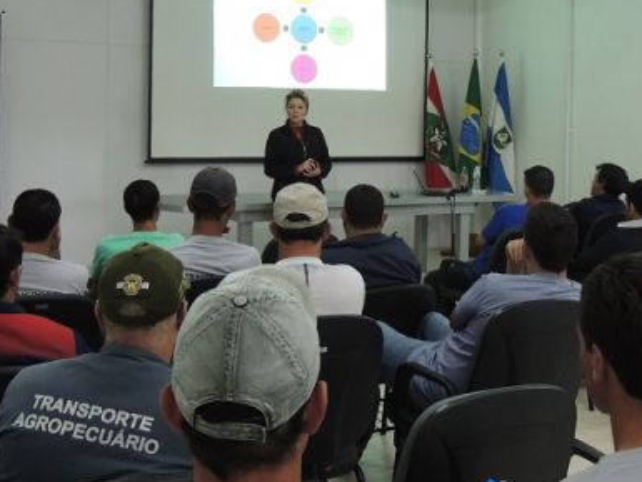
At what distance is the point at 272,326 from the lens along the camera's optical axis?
3.44 ft

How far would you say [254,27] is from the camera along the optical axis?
30.0ft

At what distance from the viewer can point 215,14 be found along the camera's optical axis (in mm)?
9097

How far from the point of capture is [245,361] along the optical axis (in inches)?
40.9

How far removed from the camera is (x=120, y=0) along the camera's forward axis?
9.04 metres

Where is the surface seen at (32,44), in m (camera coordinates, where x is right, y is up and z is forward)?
(-2.52, 1.73, 8.77)

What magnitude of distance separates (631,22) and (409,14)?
94.6 inches

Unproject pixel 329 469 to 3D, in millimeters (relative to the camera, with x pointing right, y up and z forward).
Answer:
(28, -723, 3136)

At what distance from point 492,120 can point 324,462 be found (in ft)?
24.7

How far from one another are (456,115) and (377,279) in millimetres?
6856

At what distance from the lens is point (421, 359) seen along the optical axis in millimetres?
3402

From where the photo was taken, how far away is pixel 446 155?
34.0 ft

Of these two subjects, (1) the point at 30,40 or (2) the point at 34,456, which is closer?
(2) the point at 34,456

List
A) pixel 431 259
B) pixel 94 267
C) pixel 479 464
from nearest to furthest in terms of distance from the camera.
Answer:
pixel 479 464 < pixel 94 267 < pixel 431 259

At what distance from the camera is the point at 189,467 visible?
1789 millimetres

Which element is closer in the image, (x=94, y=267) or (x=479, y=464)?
(x=479, y=464)

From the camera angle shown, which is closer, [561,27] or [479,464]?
[479,464]

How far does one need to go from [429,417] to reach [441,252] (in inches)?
337

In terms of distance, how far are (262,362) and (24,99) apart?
826 cm

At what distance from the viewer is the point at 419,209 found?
836 cm

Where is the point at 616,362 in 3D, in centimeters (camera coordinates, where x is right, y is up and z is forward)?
(45, -19, 149)

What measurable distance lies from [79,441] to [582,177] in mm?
8133

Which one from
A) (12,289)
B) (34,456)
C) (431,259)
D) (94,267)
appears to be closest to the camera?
(34,456)
